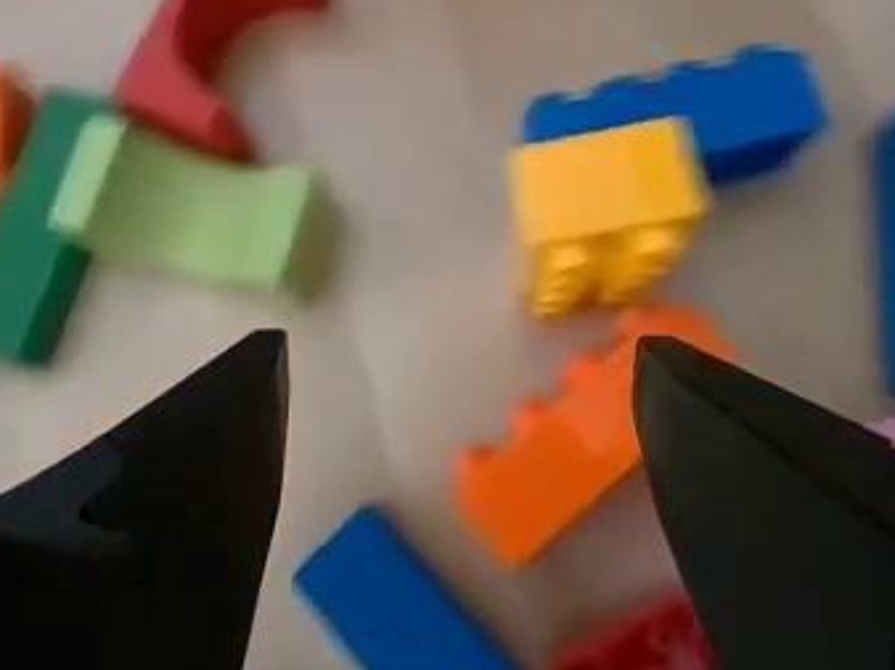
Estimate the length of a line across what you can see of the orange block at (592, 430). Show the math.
Actual size ≈ 2.3 cm
Edge pixels: (554, 386), (632, 476)
Apparent size = √((632 − 554)² + (476 − 386)²) = 119 px
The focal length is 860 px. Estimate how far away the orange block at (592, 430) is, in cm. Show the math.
Depth = focal length × actual size / apparent size = 860 × 2.3 / 119 = 16.6 cm
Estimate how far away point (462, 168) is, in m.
0.23
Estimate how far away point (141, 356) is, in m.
0.23
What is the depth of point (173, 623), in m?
0.07
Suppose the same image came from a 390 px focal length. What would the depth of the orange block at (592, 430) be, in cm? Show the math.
Depth = focal length × actual size / apparent size = 390 × 2.3 / 119 = 7.5 cm
